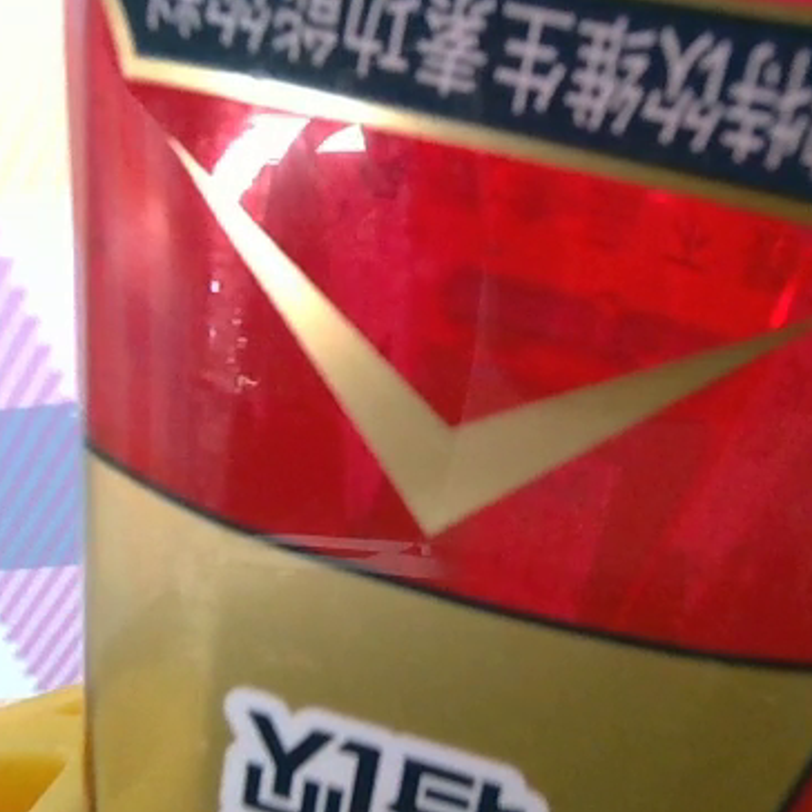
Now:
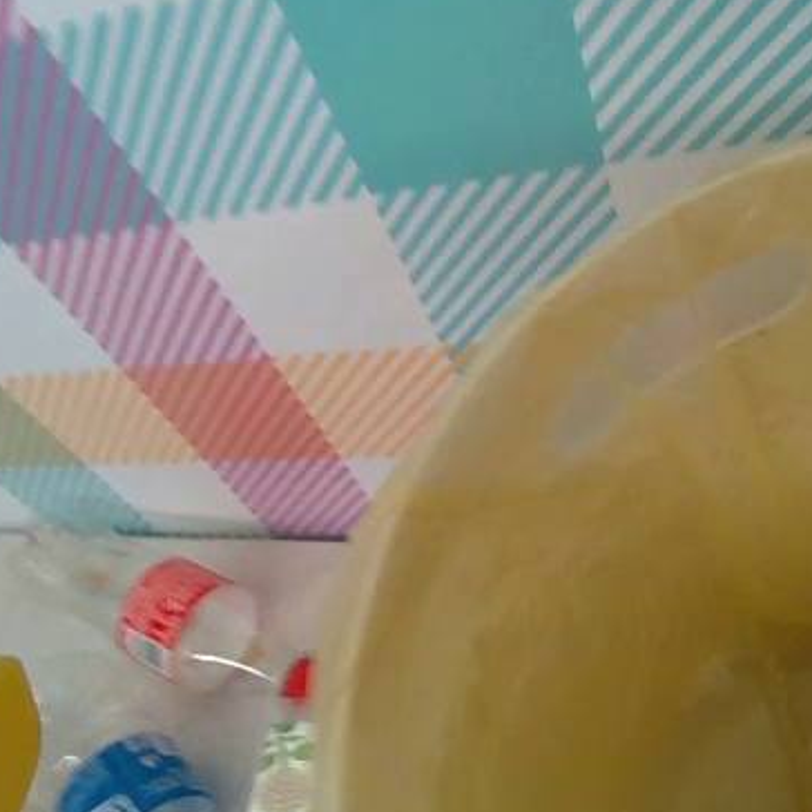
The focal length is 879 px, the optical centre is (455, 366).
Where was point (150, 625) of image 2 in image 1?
out of view
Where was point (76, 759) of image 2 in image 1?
out of view
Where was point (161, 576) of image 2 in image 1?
out of view
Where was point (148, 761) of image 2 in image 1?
out of view
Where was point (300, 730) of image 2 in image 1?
out of view
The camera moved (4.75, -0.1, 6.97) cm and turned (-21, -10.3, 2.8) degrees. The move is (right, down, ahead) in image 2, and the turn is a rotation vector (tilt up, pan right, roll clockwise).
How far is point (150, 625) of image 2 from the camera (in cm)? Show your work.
In image 1: out of view, so can't triangulate
Depth: about 47.2 cm
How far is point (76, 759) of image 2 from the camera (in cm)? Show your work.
In image 1: out of view, so can't triangulate
Depth: about 50.1 cm
